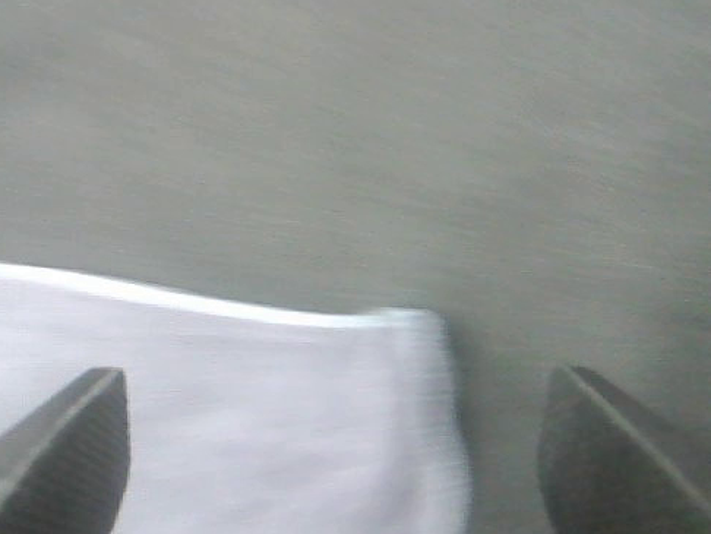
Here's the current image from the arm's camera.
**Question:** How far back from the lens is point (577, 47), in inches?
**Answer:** Around 11.4 in.

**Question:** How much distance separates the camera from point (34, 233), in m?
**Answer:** Around 0.314 m.

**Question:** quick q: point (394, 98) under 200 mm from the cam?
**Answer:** No.

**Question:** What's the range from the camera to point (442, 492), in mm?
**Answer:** Around 241 mm.

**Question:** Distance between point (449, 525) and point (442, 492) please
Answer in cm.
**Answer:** Around 1.0 cm.

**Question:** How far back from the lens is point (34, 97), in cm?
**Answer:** Around 34.3 cm.

